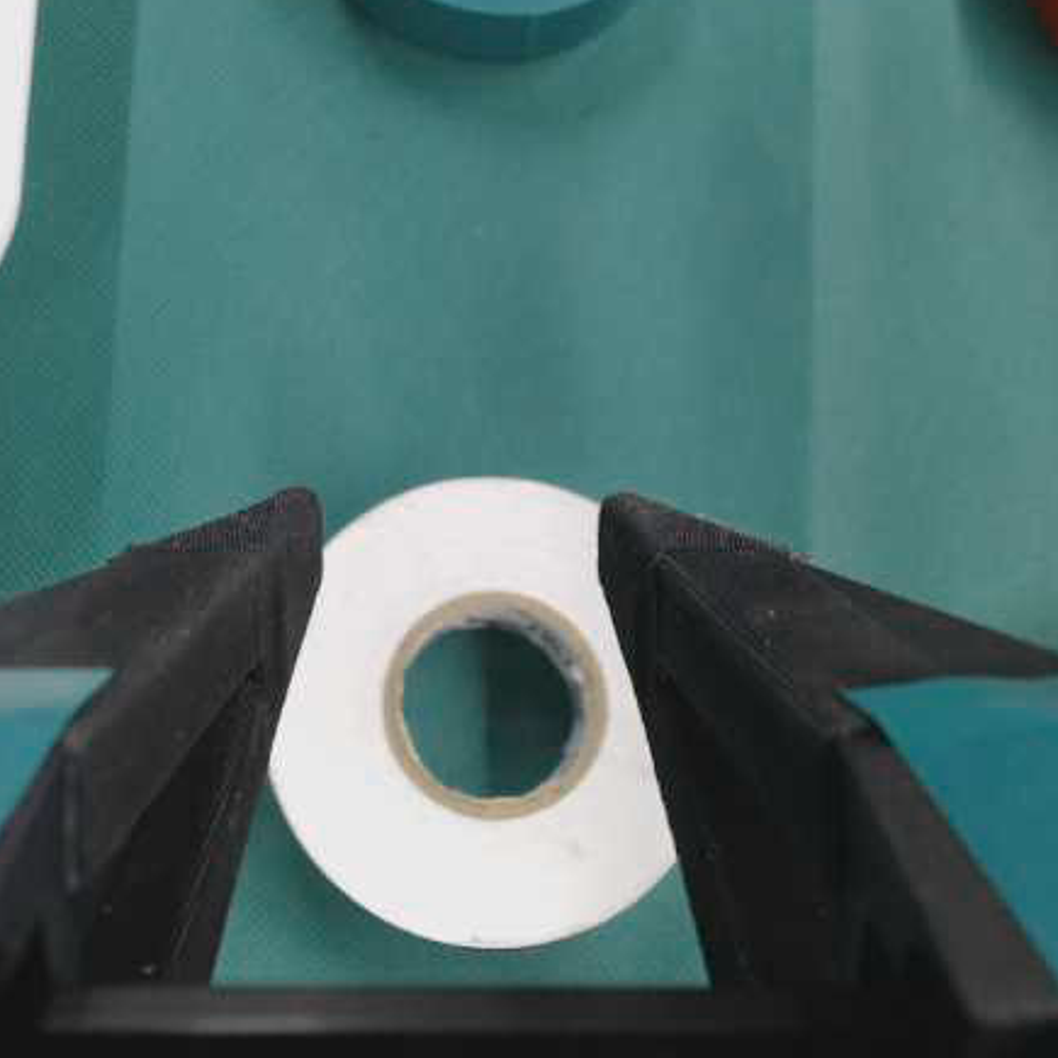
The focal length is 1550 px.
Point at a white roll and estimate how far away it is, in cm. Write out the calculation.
Location: (473, 553)
Edges: (401, 494), (502, 947)
Span in the image = sqrt((502 - 401)^2 + (947 - 494)^2) = 464 px
Real span: about 7.5 cm
Distance = focal length * real span / span in the image = 1550 * 7.5 / 464 = 25.1 cm
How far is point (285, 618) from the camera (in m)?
0.152
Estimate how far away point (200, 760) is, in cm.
13.6
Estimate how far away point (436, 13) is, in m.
0.291
